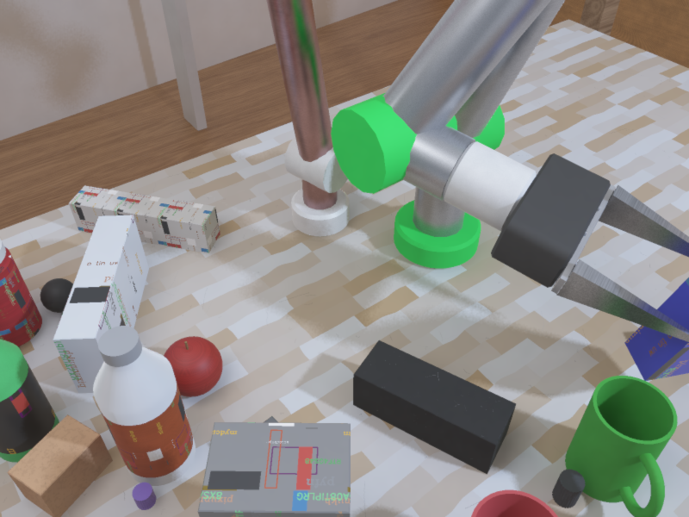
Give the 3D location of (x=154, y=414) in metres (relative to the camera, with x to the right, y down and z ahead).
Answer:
(-0.152, 0.124, 0.508)

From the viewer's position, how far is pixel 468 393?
0.59 metres

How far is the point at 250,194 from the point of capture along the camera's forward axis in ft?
2.92

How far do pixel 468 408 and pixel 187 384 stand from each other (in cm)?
26.7

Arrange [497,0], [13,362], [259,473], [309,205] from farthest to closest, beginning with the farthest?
[309,205]
[13,362]
[497,0]
[259,473]

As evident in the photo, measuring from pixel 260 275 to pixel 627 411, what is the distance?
0.43m

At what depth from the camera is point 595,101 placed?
1081 mm

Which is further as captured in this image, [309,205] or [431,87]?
[309,205]

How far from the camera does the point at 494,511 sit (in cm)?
48.9

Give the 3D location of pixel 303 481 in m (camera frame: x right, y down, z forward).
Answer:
(-0.026, 0.143, 0.409)

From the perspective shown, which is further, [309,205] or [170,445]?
[309,205]

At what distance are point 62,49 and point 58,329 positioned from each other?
7.614ft

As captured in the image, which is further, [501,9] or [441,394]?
[441,394]

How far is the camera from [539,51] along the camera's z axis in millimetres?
1221

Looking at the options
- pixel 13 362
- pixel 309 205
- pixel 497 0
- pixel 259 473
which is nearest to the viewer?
pixel 259 473

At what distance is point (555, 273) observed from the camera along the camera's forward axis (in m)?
0.53

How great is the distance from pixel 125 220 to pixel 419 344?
35.7 centimetres

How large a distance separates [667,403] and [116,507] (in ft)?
1.57

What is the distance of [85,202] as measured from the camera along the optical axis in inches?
31.55

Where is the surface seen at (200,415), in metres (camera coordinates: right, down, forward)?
(-0.143, 0.155, 0.628)

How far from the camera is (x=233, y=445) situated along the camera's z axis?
0.43 m

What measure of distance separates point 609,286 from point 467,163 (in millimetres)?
157

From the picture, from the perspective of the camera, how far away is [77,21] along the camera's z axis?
2.53m
